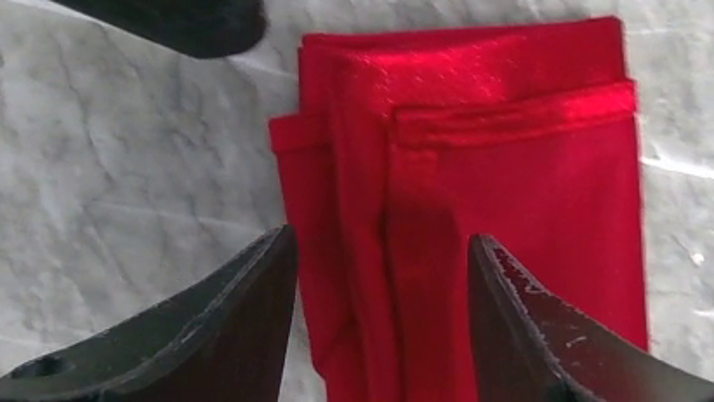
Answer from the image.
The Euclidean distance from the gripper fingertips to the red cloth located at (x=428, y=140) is 1.0 inches.
